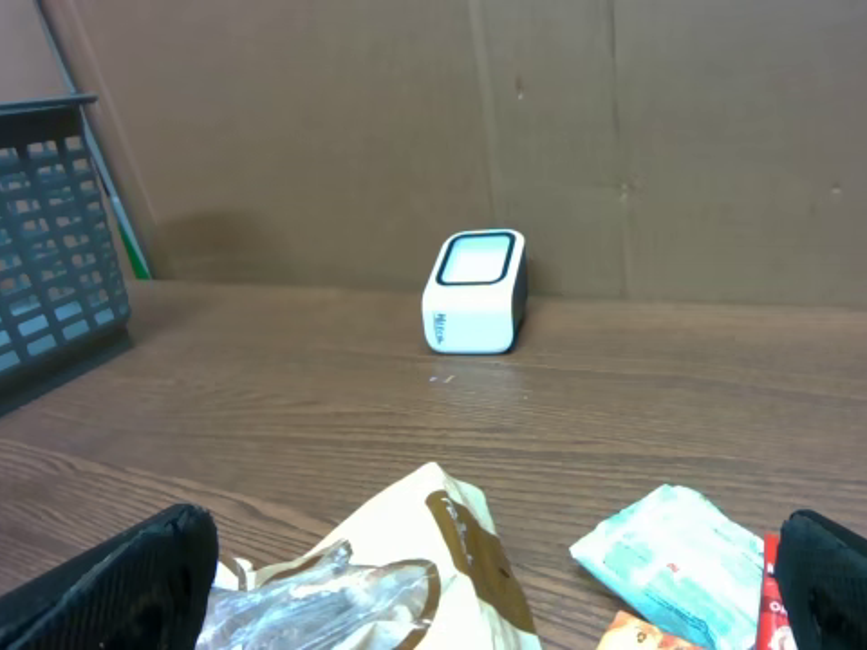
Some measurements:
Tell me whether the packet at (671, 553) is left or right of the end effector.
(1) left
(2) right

2

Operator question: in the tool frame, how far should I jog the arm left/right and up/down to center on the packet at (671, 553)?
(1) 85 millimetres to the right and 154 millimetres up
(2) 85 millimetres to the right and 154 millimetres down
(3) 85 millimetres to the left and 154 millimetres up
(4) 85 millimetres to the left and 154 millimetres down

2

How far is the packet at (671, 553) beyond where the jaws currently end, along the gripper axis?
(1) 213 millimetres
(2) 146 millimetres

2

